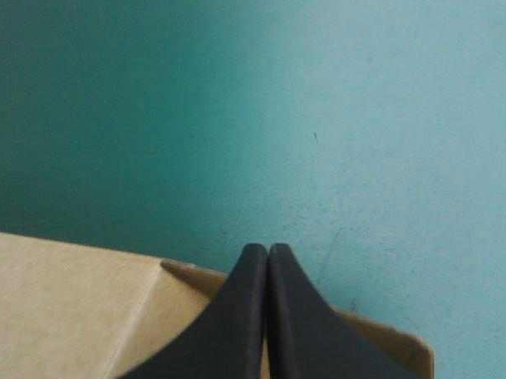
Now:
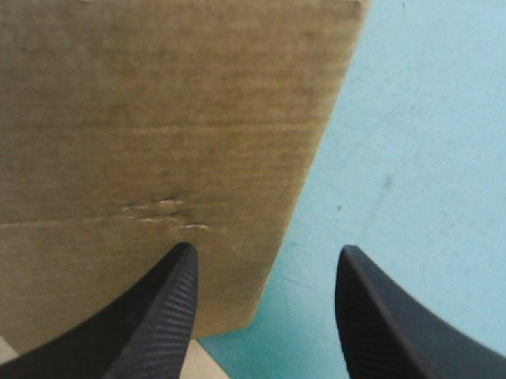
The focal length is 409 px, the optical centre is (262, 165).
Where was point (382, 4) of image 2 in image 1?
[303, 138]
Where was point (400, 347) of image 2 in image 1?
on the gripper
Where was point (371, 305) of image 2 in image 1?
on the gripper
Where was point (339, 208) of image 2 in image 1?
hidden
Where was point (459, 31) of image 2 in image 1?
[374, 139]
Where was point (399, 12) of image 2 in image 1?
[319, 139]
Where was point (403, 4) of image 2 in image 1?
[320, 131]
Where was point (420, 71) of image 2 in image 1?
[353, 189]
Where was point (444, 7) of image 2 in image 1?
[354, 121]
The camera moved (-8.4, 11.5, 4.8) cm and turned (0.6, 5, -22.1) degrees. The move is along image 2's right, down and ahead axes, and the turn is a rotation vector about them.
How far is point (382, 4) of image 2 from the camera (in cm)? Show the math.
Match in image 1: (303, 138)
Lens distortion: small
With the camera's turn undone = (303, 138) rotated by (-0.6, -5, 22.1) degrees = (274, 153)
Parallax in y = 153 − 4 = 149 px
Pixels from centre = 153 − 165 = -12 px
Depth = (focal length × move down − pixels from centre × move ahead) / parallax = (409 × 11.5 − (-12) × 4.8) / 149 = (4703.5 − (-57.6)) / 149 = 4761.1 / 149 = 32.0 cm
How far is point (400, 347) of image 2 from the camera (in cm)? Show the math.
Match in image 1: it moves with the camera, so can't triangulate
Depth ≈ 7.2 cm
